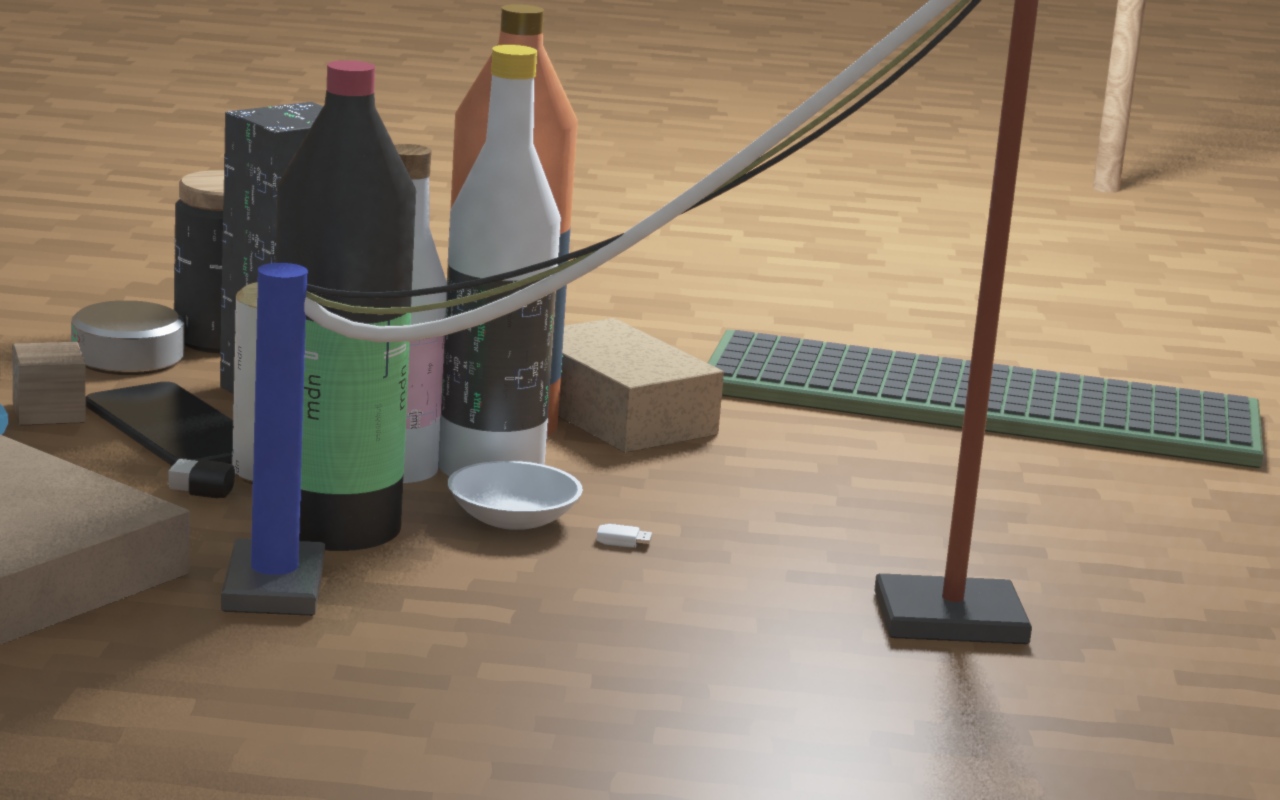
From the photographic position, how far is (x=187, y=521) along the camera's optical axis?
1618mm

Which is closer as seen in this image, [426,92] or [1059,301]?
[1059,301]

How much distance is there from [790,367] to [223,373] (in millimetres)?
444

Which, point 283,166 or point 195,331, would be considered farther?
point 195,331

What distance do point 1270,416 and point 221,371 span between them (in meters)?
0.830

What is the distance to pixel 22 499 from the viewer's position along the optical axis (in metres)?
1.613

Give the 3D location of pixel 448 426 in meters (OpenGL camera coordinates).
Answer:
(-0.134, -0.019, -1.813)

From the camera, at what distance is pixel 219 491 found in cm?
174.5

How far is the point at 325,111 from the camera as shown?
1620mm

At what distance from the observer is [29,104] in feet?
8.991

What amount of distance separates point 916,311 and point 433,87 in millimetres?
875

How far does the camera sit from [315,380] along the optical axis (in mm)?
1645

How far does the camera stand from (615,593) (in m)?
1.652

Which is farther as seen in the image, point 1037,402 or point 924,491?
point 1037,402

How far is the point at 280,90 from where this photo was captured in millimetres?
2883

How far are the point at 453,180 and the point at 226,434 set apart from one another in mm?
243

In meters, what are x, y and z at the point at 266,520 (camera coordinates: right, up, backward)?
(-0.230, -0.074, -1.592)
